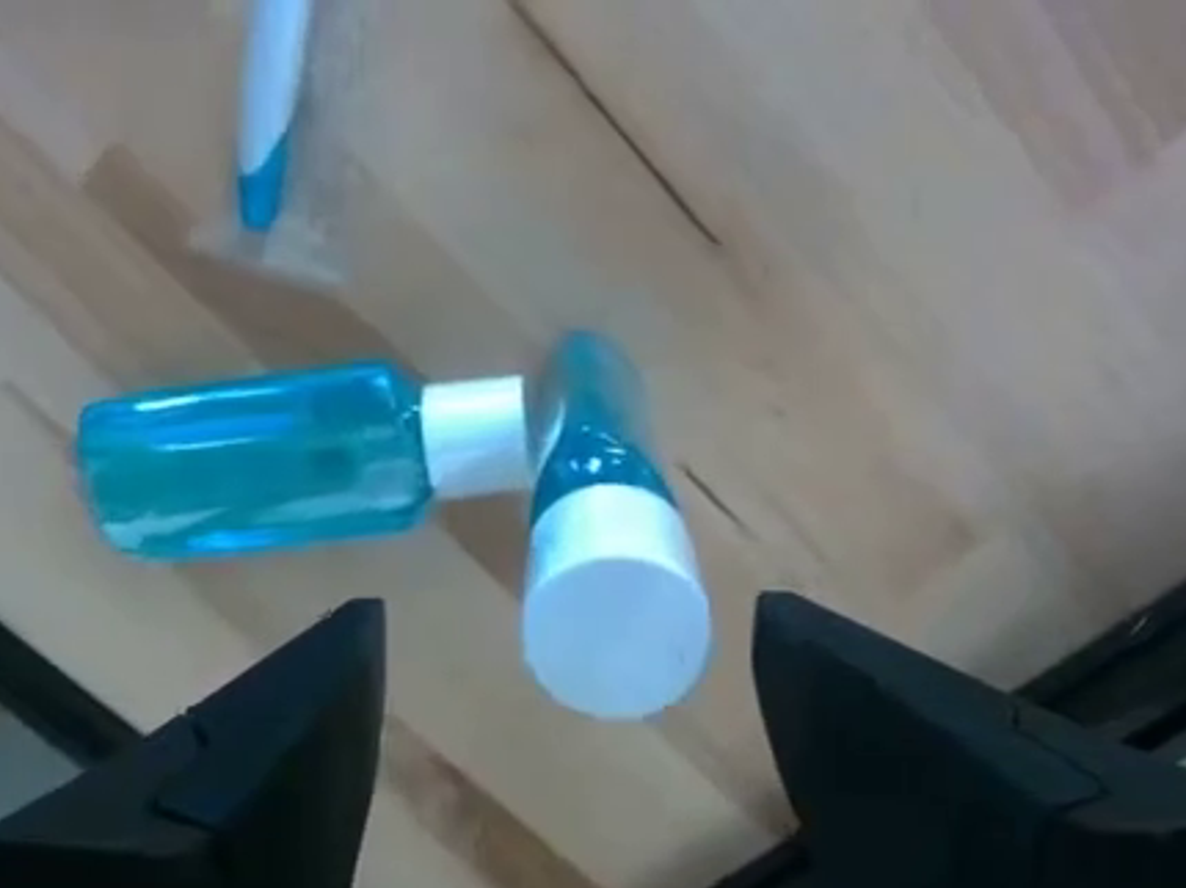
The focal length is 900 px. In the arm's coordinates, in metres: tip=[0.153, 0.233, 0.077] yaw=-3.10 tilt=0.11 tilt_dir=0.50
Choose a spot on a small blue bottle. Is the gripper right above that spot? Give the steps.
Small blue bottle: pixel (266, 464)
Going straight down, the gripper lands at: (590, 620)
Gap right in the image ≈ -0.066 m
Gap up in the image ≈ -0.009 m (measured in the arm's xy plane; from this camera angle, the point appears above the landing spot)
Image right, in the arm's axes = (cos(yaw), sin(yaw)) = (cos(-3.10), sin(-3.10)) = (-0.999, -0.042)
Image up, in the arm's axes = (-sin(yaw), cos(yaw)) = (0.042, -0.999)
Move = gap right · image right + gap up · image up = -0.066 · (-0.999, -0.042) + (-0.009) · (0.042, -0.999) = (0.066, 0.012) m
Goal = tip + move = (0.153, 0.233) + (0.066, 0.012) = (0.219, 0.245) m
Distance to move = √(0.066² + 0.012²) = 0.067 m
Lined up (within 0.02 m)? 0.067 ≥ 0.02, so no
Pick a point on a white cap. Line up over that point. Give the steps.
White cap: pixel (613, 621)
Going straight down, the gripper lands at: (590, 620)
Gap right in the image ≈ 0.003 m
Gap up in the image ≈ 0.000 m
Image right, in the arm's axes = (cos(yaw), sin(yaw)) = (cos(-3.10), sin(-3.10)) = (-0.999, -0.042)
Image up, in the arm's axes = (-sin(yaw), cos(yaw)) = (0.042, -0.999)
Move = gap right · image right + gap up · image up = 0.003 · (-0.999, -0.042) + 0.000 · (0.042, -0.999) = (-0.003, 0.000) m
Goal = tip + move = (0.153, 0.233) + (-0.003, 0.000) = (0.150, 0.233) m
Distance to move = √((-0.003)² + 0.000²) = 0.003 m
Already lined up (within 0.02 m)? 0.003 < 0.02, so yes
